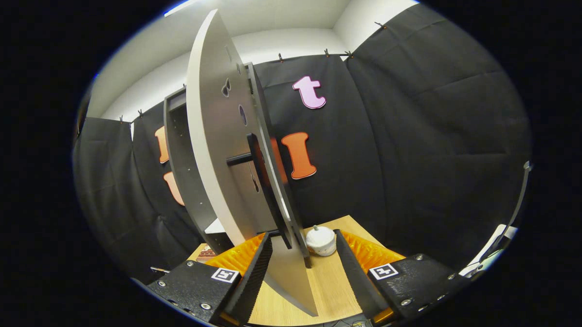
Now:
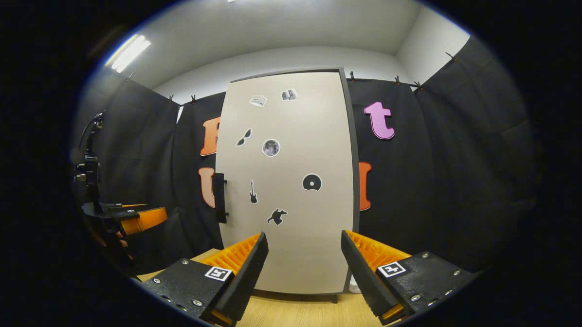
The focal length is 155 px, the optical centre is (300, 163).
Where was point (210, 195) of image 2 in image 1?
[179, 195]
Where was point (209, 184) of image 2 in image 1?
[175, 186]
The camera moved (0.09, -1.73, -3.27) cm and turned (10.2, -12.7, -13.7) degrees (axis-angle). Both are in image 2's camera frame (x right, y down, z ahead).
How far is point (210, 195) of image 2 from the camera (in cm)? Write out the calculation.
Match in image 1: (179, 195)
Lens distortion: too large to triangulate
Depth ≈ 73.8 cm
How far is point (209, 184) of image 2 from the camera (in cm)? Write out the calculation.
Match in image 1: (175, 186)
Lens distortion: too large to triangulate
Depth ≈ 74.2 cm
